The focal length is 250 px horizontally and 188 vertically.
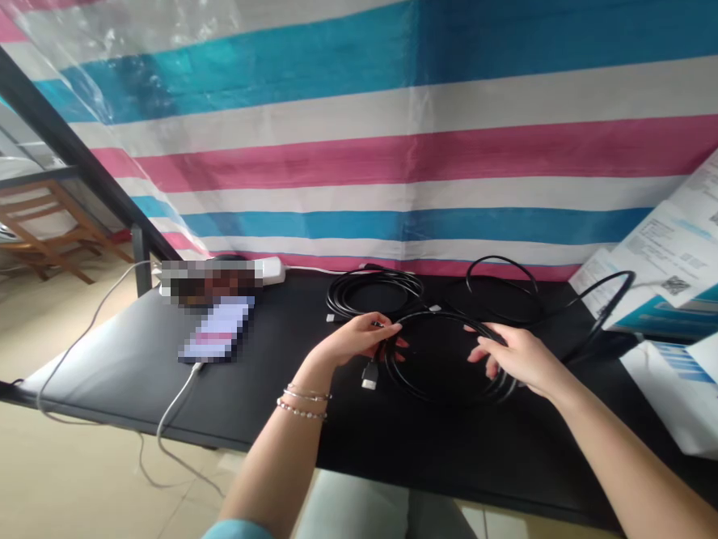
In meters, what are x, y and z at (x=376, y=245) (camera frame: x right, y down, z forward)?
(0.032, -0.059, 0.479)

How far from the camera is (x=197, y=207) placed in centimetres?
46.5

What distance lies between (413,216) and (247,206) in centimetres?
28.9

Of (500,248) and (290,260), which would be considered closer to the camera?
(500,248)

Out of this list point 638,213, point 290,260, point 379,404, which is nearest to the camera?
point 379,404

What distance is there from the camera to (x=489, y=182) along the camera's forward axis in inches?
14.40

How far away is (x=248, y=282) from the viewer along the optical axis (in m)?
0.473

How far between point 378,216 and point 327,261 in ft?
0.574

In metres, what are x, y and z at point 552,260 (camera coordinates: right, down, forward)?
(0.337, -0.020, 0.456)

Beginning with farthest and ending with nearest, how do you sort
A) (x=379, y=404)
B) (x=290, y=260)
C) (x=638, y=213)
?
(x=290, y=260) → (x=638, y=213) → (x=379, y=404)

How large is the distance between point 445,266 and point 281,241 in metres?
0.335

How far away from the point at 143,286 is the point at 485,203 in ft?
2.323

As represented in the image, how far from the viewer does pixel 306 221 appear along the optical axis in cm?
45.9

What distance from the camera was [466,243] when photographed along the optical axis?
454 millimetres

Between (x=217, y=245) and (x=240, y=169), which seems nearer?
(x=240, y=169)

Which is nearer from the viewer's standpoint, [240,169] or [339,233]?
[240,169]

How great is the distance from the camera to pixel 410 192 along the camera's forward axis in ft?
1.263

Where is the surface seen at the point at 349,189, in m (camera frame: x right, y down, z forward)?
(-0.015, -0.162, 0.392)

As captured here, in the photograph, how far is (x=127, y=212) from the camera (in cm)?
48.9

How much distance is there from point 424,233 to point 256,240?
338mm

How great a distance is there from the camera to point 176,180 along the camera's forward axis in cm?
41.8

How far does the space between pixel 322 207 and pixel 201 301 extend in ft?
1.050

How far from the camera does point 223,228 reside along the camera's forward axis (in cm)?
51.0
